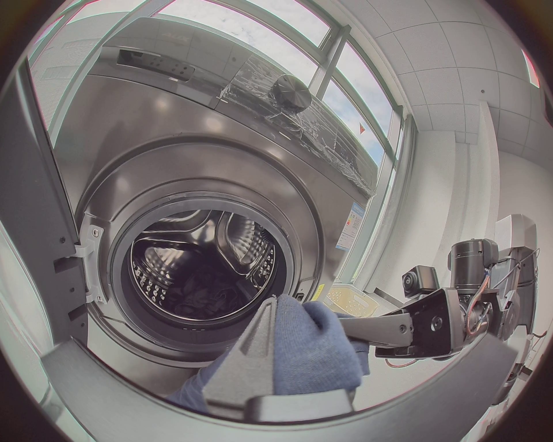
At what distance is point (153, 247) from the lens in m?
0.398

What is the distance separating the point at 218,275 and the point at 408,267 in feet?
7.645

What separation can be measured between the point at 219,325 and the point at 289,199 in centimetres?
32.6

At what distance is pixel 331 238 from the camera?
0.986ft

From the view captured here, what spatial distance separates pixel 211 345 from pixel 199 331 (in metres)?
0.043

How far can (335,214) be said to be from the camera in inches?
11.26

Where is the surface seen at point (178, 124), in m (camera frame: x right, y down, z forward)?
(-0.113, -0.111, 0.134)

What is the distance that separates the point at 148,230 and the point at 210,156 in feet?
1.303

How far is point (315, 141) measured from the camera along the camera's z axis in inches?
8.37

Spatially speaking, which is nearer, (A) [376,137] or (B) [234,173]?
(B) [234,173]

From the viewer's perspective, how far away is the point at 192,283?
0.379m

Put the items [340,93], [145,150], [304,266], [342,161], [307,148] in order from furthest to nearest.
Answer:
[340,93] → [304,266] → [342,161] → [307,148] → [145,150]

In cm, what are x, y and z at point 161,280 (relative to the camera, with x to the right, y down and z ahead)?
(-39.0, 20.2, 40.8)

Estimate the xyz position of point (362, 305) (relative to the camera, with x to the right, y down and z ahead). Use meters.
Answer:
(0.531, 0.524, 0.762)

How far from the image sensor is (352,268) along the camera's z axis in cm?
179.5

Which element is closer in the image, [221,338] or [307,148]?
[307,148]

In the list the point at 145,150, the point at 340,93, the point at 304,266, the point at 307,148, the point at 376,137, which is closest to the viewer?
the point at 145,150

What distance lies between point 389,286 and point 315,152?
7.903ft

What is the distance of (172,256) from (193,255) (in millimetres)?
73

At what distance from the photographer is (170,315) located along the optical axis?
25.3cm

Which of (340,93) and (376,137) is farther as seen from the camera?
(376,137)

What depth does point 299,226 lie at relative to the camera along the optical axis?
261 mm

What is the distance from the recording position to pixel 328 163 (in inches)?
9.42
